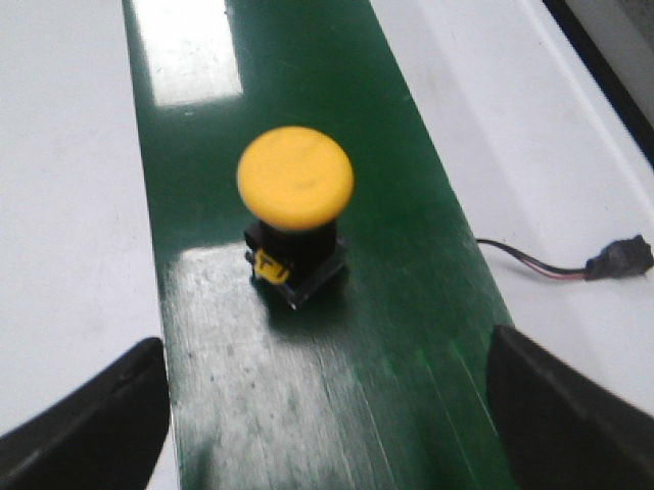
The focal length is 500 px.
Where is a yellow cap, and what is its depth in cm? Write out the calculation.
Pixel: (296, 178)
Edges: (237, 178), (353, 178)
Apparent size = 353 - 237 = 116 px
Physical size: about 3.5 cm
Depth = focal length * physical size / apparent size = 500 * 3.5 / 116 = 15.1 cm
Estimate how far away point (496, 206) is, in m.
0.329
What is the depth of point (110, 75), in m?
0.367
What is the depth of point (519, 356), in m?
0.097
